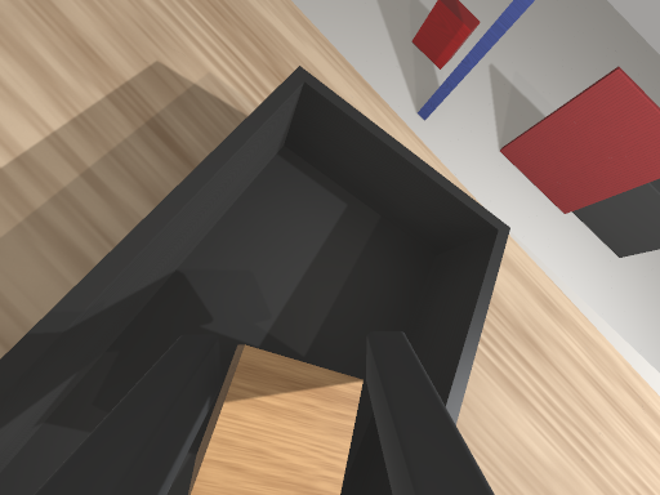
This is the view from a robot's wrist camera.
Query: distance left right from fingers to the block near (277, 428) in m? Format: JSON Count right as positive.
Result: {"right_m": -0.004}
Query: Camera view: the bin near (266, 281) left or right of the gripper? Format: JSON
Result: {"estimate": "left"}
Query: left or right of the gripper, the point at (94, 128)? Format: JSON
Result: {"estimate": "left"}
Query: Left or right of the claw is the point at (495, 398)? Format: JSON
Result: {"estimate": "right"}
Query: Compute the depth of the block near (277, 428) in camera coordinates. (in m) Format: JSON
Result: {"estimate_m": 0.093}
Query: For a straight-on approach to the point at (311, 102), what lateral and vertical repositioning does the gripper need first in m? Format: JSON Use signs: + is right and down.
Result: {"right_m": 0.005, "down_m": -0.099}
